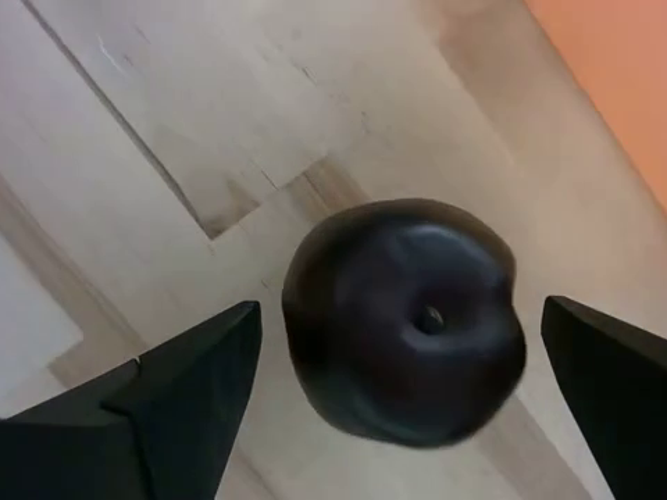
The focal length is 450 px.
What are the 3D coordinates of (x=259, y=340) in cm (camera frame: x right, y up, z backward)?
(-1.7, -2.1, -10.8)

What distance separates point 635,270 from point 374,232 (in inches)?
3.96

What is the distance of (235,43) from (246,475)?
12.6 cm

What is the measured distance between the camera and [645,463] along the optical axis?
0.071 m

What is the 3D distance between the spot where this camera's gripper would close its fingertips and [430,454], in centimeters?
5.5

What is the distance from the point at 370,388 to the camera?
87mm

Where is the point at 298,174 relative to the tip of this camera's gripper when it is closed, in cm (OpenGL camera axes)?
(-3.0, 4.0, -2.5)

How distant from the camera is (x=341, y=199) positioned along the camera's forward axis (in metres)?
0.134

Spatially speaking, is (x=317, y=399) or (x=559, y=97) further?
(x=559, y=97)

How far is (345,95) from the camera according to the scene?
13.3cm

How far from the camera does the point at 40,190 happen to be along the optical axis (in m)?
0.131

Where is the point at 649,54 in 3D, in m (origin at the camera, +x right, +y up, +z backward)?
(0.079, 0.049, -0.105)

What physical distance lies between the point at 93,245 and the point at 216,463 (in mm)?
77

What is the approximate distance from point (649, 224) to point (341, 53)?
0.111 m

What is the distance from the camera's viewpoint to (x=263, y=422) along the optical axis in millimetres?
135

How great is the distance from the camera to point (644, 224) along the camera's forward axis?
0.137 metres

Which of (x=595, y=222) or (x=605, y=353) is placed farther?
(x=595, y=222)

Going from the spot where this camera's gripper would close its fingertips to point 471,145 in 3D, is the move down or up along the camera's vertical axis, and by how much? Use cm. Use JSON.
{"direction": "up", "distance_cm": 5.0}

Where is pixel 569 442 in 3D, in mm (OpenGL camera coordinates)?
(76, -62, -139)

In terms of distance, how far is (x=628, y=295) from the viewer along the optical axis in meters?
0.138

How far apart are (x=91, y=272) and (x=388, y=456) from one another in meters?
0.102

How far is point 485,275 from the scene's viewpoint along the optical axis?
0.089 meters

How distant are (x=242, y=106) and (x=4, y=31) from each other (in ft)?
0.215

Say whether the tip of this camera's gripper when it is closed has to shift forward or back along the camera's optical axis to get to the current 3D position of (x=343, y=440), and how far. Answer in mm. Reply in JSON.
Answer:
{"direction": "forward", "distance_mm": 28}
